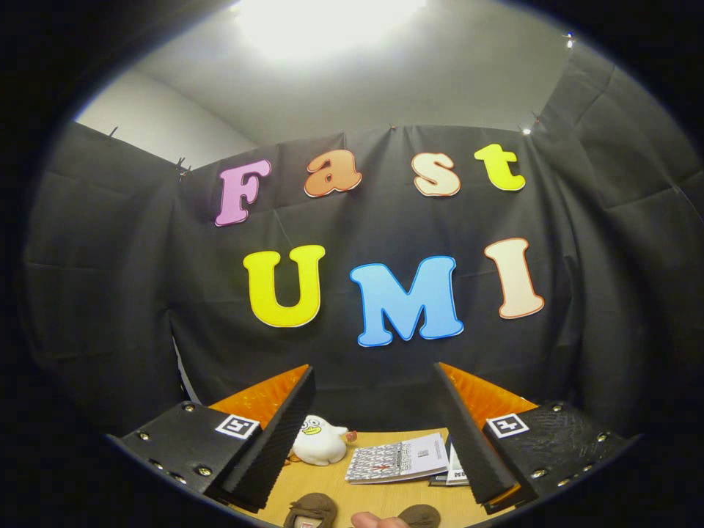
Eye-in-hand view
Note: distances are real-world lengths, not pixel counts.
- For the log: distance between the spot at (x=285, y=303) and the spot at (x=401, y=104)? A rough figure will do. Say it as you would aloud.
- One thousand five hundred ninety-five millimetres.
- Under 1000 millimetres from the camera, the spot at (x=270, y=208)? Write 1 for yes and 0 for no.
- 1
- Which sits in front relative to the camera, the spot at (x=466, y=323) or the spot at (x=236, y=254)?
- The spot at (x=466, y=323).
- How much greater is the camera distance to the spot at (x=401, y=104) than to the spot at (x=405, y=360)? A rough figure will do. Say it as you would aloud.
- Five hundred ninety millimetres.
- Depth of the spot at (x=285, y=303) from the viewer? A rough figure will do. Say it as you would aloud.
- Seven hundred fifty-nine millimetres.
